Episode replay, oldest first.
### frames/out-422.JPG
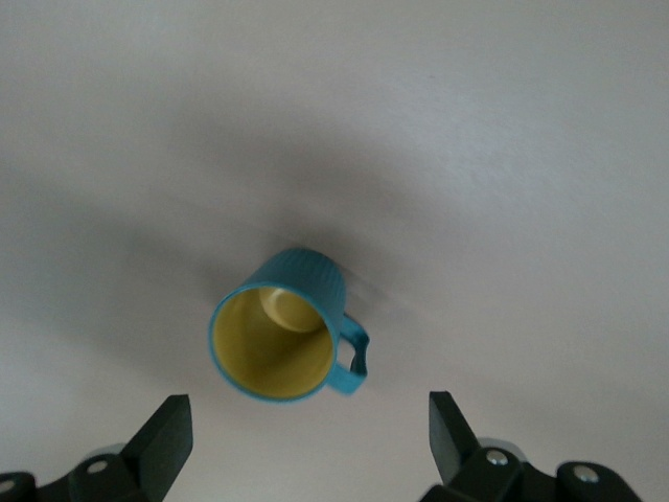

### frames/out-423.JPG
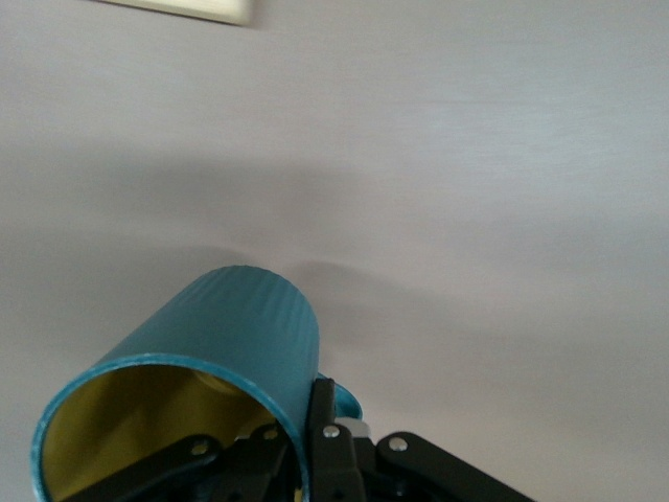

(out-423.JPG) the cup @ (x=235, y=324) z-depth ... 136 millimeters
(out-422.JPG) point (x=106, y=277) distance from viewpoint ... 359 millimeters
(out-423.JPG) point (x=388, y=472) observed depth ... 105 millimeters
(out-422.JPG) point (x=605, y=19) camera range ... 266 millimeters
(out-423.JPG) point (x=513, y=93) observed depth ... 224 millimeters
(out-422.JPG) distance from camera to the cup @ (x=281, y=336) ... 326 millimeters
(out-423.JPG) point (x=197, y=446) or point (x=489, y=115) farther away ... point (x=489, y=115)
